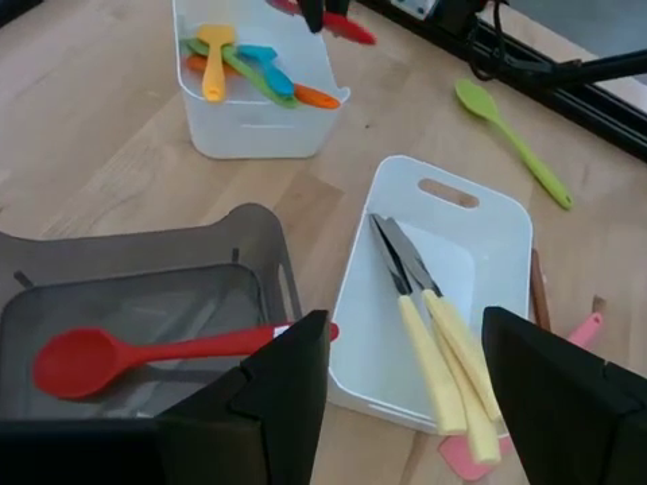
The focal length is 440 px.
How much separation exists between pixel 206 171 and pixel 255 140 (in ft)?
0.179

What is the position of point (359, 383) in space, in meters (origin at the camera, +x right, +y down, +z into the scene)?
(0.029, 0.111, 0.342)

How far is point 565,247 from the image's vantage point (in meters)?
0.457

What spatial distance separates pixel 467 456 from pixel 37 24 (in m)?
0.548

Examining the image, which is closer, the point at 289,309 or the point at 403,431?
the point at 289,309

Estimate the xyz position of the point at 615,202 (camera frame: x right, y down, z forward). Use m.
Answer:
(0.362, -0.049, 0.508)

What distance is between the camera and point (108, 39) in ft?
1.475

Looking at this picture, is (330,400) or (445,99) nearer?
(330,400)

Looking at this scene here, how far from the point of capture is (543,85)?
54.9cm

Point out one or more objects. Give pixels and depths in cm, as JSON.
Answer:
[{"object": "red spoon", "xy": [144, 356], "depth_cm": 27.9}]

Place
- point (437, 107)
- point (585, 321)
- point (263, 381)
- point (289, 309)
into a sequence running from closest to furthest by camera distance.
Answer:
1. point (263, 381)
2. point (289, 309)
3. point (585, 321)
4. point (437, 107)

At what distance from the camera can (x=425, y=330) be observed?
30.1cm

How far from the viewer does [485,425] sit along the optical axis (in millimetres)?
251

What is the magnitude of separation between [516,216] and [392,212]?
0.364 feet

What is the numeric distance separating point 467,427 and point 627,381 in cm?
21.3

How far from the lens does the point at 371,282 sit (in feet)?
1.262

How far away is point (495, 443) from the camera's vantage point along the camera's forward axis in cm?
24.6

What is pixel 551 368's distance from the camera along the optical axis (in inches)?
2.74
